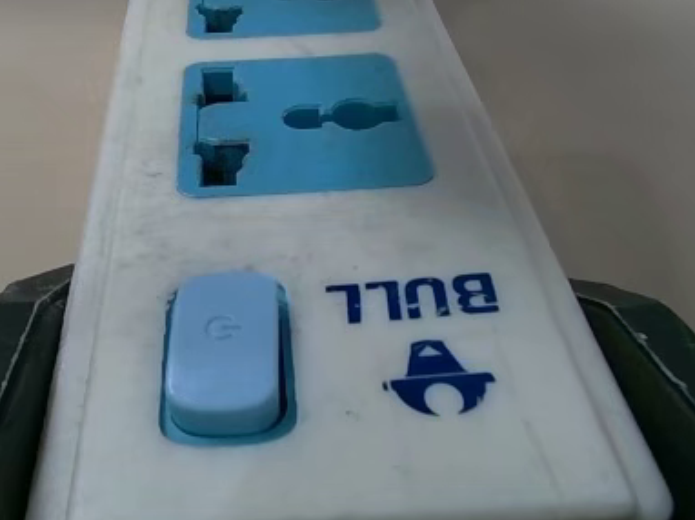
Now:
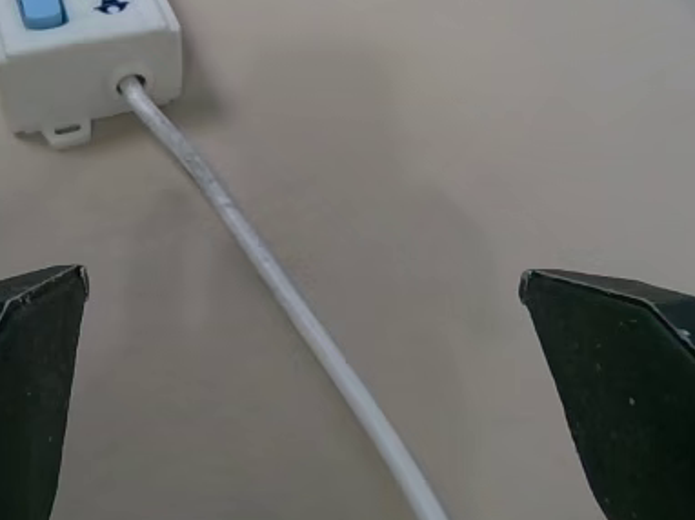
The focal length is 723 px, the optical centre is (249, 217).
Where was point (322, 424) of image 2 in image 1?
out of view
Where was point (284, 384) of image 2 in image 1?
out of view
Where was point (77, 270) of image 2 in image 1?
on the gripper
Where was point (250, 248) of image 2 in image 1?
out of view
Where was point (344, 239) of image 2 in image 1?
out of view
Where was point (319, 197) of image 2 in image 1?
out of view
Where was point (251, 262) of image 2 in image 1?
out of view
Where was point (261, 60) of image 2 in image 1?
hidden
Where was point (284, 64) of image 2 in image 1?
out of view
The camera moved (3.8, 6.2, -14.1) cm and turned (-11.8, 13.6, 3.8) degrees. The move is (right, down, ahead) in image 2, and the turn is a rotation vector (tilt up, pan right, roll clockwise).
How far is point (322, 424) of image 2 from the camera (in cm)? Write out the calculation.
In image 1: out of view, so can't triangulate
Estimated depth ≈ 19.1 cm
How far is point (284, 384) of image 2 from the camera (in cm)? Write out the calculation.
In image 1: out of view, so can't triangulate
Estimated depth ≈ 19.7 cm
